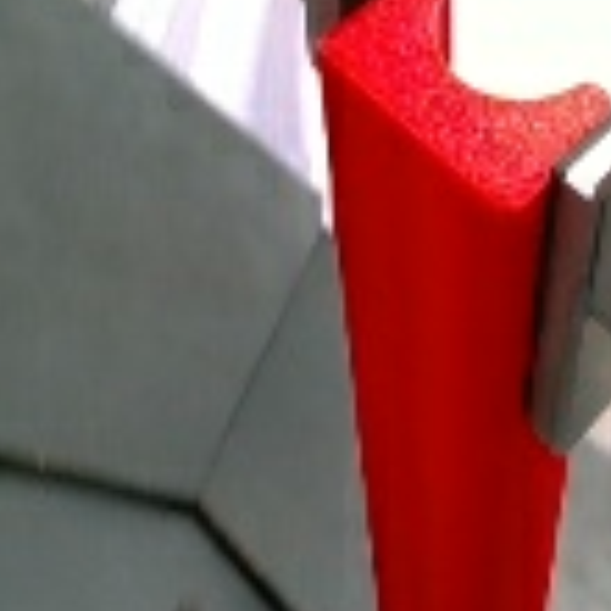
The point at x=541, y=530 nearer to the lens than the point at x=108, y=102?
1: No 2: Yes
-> 2
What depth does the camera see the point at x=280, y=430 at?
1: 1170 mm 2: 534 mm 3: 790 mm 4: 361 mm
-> 2
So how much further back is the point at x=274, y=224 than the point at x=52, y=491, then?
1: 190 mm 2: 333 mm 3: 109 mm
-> 1
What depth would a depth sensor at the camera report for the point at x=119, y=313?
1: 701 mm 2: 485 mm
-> 2
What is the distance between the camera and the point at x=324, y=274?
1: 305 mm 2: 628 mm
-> 2
